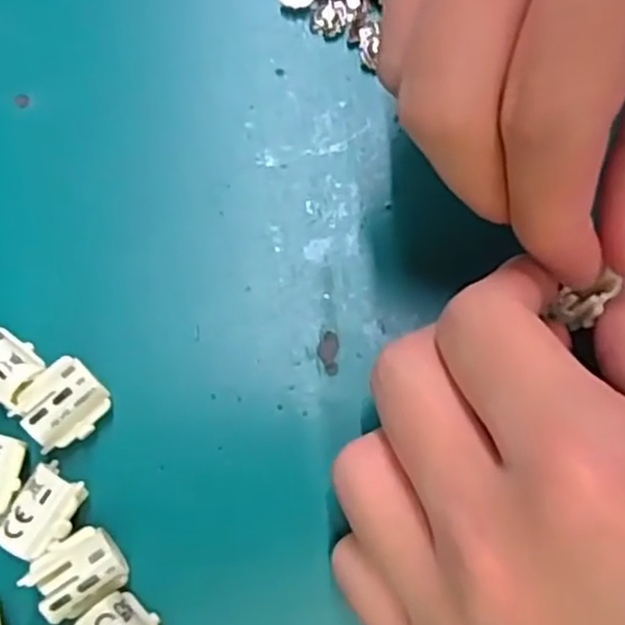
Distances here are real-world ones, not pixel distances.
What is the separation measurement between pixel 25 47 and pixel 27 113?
0.89 inches

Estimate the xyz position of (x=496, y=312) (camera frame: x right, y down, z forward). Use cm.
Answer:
(3.9, 0.0, 15.6)

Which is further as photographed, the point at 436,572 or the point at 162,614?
the point at 162,614

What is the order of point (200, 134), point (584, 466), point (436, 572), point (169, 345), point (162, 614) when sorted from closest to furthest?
point (584, 466) < point (436, 572) < point (162, 614) < point (169, 345) < point (200, 134)

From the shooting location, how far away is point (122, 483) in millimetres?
187

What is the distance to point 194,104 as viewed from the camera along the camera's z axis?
225 millimetres

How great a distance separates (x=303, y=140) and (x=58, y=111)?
74mm

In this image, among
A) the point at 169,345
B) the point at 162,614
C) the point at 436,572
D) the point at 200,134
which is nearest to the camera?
the point at 436,572

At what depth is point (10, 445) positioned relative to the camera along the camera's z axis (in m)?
0.176

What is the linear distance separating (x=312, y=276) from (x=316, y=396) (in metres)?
0.035

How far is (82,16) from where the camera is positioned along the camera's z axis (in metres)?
0.230

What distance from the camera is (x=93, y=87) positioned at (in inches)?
8.83

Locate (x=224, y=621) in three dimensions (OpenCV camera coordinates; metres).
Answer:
(-0.023, 0.080, 0.178)

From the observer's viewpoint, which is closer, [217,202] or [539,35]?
[539,35]

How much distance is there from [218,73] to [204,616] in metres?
0.159

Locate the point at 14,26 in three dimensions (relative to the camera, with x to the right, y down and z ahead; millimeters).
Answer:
(-91, -87, 226)

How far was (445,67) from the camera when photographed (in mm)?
148

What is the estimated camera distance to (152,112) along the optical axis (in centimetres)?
22.3

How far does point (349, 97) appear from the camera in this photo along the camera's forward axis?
0.738ft

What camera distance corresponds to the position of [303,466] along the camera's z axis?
7.60 inches

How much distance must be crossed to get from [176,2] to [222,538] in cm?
16.5

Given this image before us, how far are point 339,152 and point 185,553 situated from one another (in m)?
0.123

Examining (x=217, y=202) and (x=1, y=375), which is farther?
(x=217, y=202)
